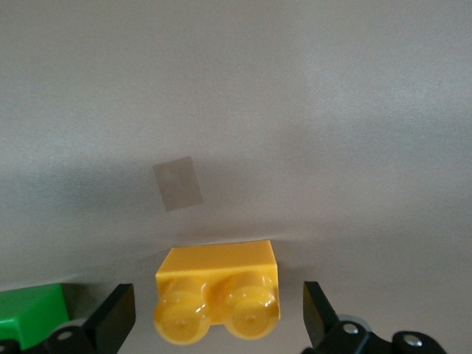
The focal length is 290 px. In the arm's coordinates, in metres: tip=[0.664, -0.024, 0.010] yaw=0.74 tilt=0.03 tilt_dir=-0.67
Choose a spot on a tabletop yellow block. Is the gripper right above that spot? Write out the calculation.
Tabletop yellow block: at (219, 290)
Spot straight below the gripper: (220, 288)
Gap right in the image ≈ 0.001 m
Gap up in the image ≈ 0.010 m
Image right, in the arm's axes = (cos(yaw), sin(yaw)) = (cos(0.74), sin(0.74)) = (0.738, 0.674)
Image up, in the arm's axes = (-sin(yaw), cos(yaw)) = (-0.674, 0.738)
Move = gap right × image right + gap up × image up = 0.001 × (0.738, 0.674) + 0.010 × (-0.674, 0.738) = (-0.006, 0.008) m
New position = tip + move = (0.664, -0.024) + (-0.006, 0.008) = (0.658, -0.016) m
Length of the move = √((-0.006)² + 0.008²) = 0.010 m
Lined up (within 0.02 m)? 0.010 < 0.02, so yes
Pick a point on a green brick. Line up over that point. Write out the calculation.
Green brick: at (32, 316)
Spot straight below the gripper: (220, 288)
Gap right in the image ≈ -0.102 m
Gap up in the image ≈ -0.009 m
Image right, in the arm's axes = (cos(yaw), sin(yaw)) = (cos(0.74), sin(0.74)) = (0.738, 0.674)
Image up, in the arm's axes = (-sin(yaw), cos(yaw)) = (-0.674, 0.738)
Move = gap right × image right + gap up × image up = -0.102 × (0.738, 0.674) + (-0.009) × (-0.674, 0.738) = (-0.069, -0.075) m
New position = tip + move = (0.664, -0.024) + (-0.069, -0.075) = (0.595, -0.099) m
Length of the move = √((-0.069)² + (-0.075)²) = 0.102 m
Lined up before moving (within 0.02 m)? 0.102 ≥ 0.02, so no
